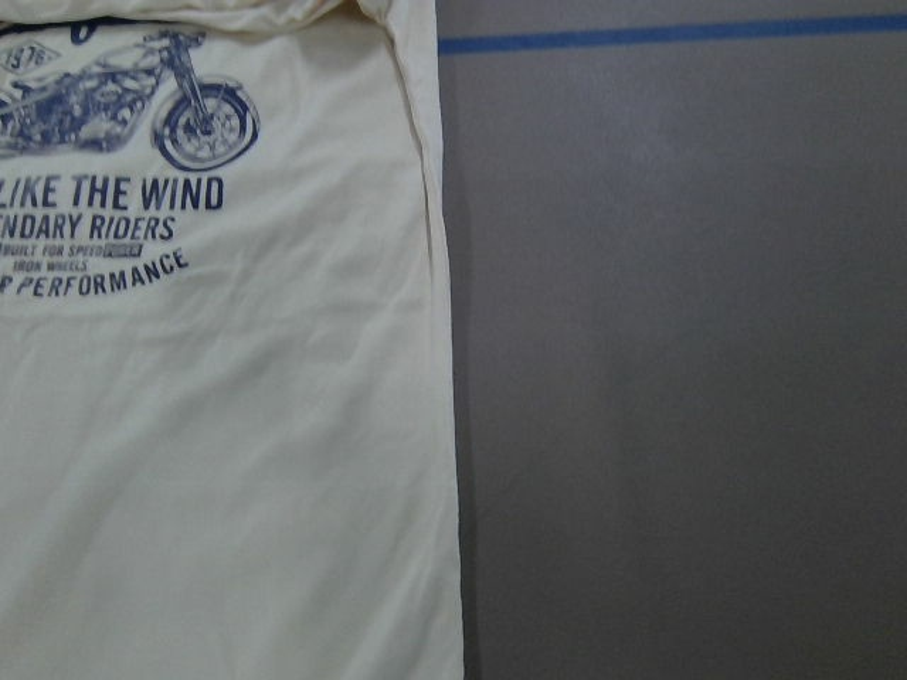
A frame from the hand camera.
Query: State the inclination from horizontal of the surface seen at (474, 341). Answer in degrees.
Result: 0
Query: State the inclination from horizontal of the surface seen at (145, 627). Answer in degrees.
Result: 1
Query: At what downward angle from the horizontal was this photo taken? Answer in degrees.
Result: 72
